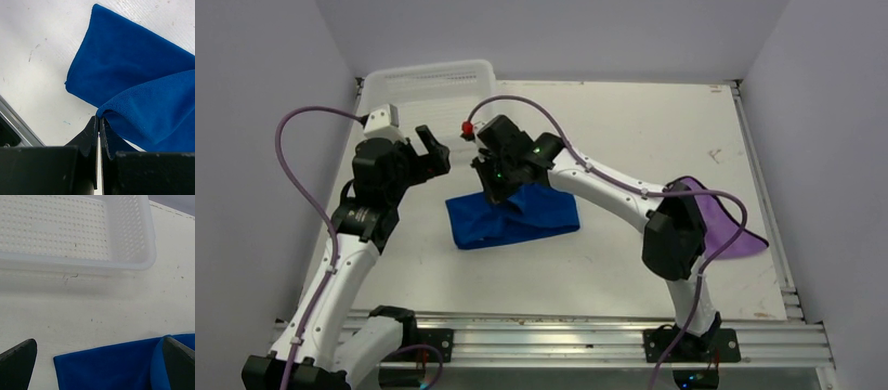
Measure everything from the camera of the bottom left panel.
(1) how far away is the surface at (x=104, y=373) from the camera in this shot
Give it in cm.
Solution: 35.6
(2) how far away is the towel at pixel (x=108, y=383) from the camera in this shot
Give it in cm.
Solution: 35.1
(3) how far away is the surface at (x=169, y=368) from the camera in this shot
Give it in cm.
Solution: 12.7
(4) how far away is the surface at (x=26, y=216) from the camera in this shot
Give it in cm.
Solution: 43.3
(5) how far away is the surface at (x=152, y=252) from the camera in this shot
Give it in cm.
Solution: 35.6
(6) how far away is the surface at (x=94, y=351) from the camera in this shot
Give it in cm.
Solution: 36.6
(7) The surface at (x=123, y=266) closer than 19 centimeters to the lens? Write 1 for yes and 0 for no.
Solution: 0
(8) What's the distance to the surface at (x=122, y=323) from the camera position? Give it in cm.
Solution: 40.7
